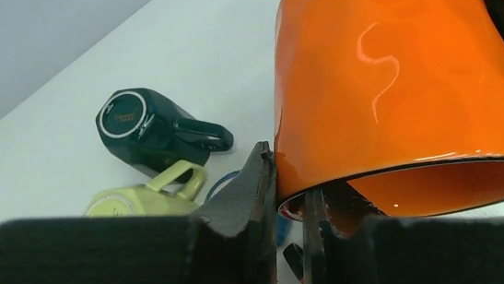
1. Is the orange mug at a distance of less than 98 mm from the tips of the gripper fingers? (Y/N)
Y
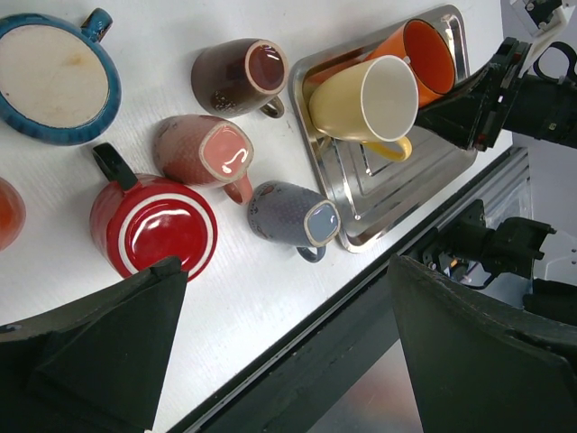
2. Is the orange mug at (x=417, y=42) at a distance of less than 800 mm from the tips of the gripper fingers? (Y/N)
Y
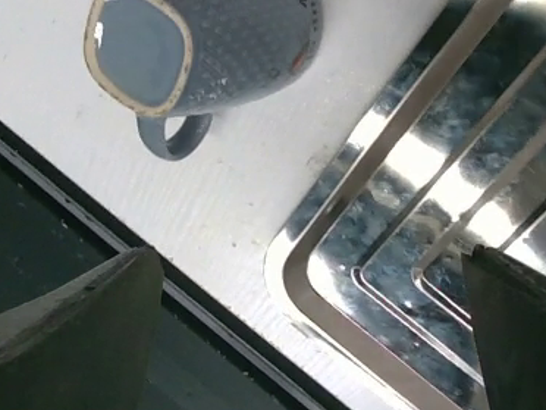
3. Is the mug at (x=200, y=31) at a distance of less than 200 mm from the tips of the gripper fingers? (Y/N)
Y
